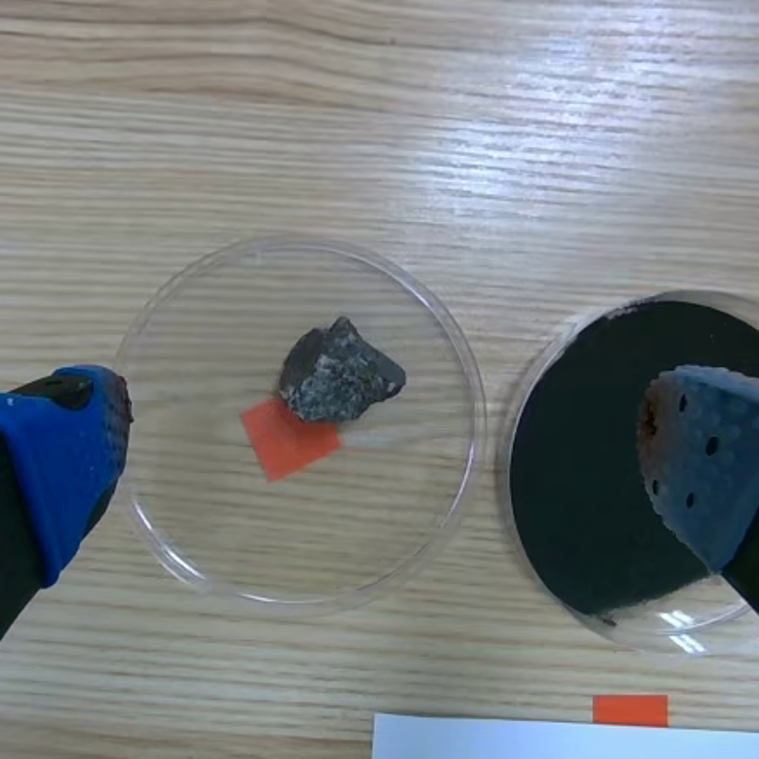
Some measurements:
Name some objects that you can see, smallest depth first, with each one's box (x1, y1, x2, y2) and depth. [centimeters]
dark gray rock: [279, 317, 407, 423]; 16.3 cm
orange paper square: [241, 397, 340, 482]; 18.0 cm
clear petri dish: [116, 237, 485, 615]; 18.1 cm
orange paper square: [593, 695, 669, 728]; 18.3 cm

